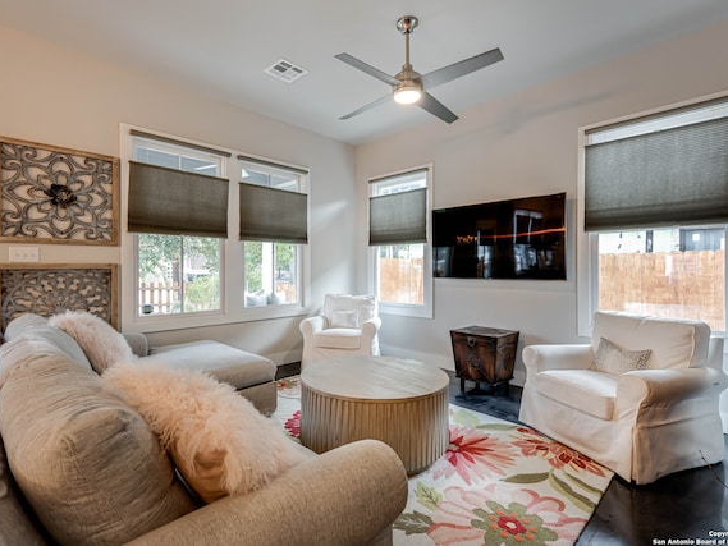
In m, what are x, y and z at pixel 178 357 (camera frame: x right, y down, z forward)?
(-1.47, 0.67, 2.90)

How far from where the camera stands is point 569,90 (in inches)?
140

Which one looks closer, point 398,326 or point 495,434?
point 495,434

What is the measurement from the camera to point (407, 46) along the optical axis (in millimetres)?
2763

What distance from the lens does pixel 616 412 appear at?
89.3 inches

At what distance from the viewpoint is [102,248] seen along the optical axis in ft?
10.6

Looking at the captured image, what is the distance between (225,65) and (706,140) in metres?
3.92

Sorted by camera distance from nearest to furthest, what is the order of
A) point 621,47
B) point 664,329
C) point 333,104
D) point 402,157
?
point 664,329, point 621,47, point 333,104, point 402,157

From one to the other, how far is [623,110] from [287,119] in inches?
134

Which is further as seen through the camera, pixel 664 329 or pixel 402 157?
pixel 402 157

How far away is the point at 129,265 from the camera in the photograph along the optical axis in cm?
339

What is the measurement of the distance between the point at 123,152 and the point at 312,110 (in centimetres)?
199

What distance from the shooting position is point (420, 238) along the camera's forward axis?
4.66 metres

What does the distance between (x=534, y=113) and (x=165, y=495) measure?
4212 mm

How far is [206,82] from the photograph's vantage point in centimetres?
360

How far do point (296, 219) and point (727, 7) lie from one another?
409cm

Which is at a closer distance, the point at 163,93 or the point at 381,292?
the point at 163,93

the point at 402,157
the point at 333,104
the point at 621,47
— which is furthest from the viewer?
the point at 402,157

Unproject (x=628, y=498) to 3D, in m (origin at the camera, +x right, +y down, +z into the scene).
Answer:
(1.41, 1.20, 2.03)

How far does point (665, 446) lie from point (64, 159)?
186 inches

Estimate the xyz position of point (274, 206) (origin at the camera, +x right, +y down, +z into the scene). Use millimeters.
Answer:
(-1083, -802, 4458)

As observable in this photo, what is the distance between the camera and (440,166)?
451 cm

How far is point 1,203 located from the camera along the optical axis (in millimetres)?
2739
